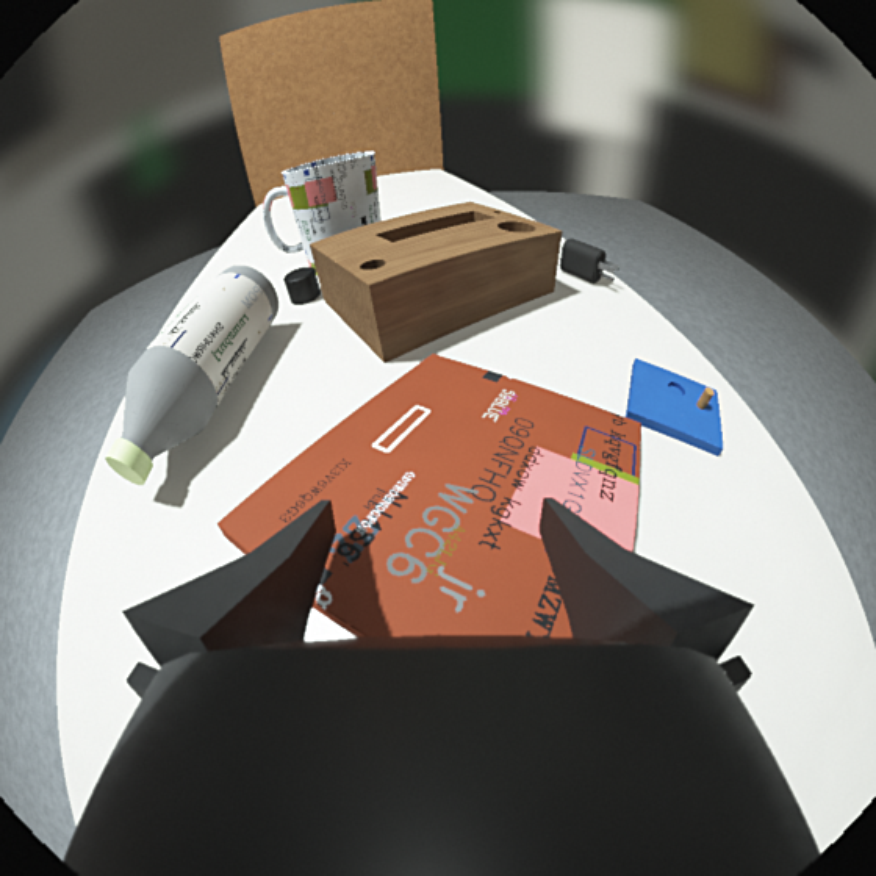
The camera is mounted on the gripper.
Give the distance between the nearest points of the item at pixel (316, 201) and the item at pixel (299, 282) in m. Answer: 0.031
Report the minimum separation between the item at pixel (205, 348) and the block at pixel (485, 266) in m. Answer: 0.040
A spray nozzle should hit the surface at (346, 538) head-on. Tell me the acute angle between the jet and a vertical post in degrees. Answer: 15
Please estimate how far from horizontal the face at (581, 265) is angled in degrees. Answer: 89
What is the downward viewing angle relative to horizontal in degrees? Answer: 51
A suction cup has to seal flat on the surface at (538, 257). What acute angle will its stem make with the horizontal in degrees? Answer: 0
